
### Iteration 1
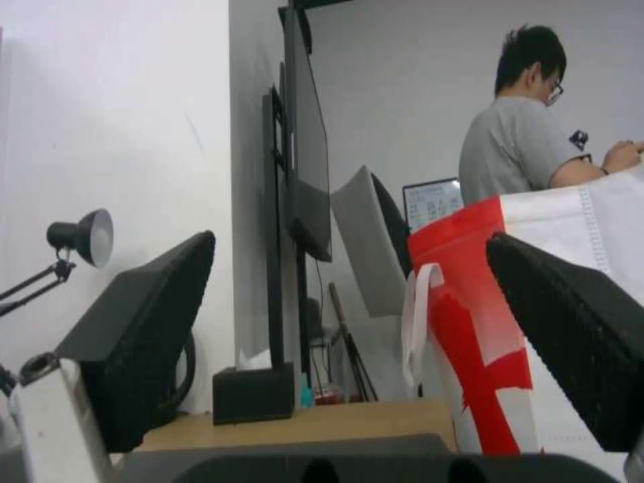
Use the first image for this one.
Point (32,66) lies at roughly 121 centimetres from the camera.
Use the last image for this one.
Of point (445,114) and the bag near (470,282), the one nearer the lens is the bag near (470,282).

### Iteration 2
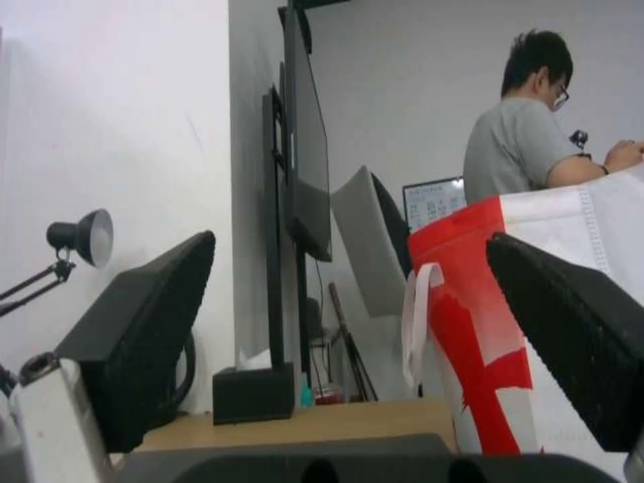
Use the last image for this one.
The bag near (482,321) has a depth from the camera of 34 centimetres.
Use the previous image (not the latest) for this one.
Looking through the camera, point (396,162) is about 347 centimetres away.
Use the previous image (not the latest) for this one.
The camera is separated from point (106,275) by 104 centimetres.
